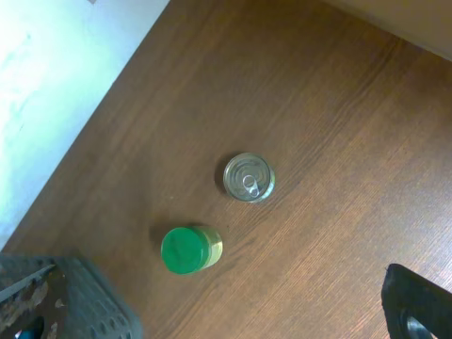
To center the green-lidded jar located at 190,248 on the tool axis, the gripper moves 5.2 cm to the left and 20.5 cm down.
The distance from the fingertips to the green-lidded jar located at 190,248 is 34.1 cm.
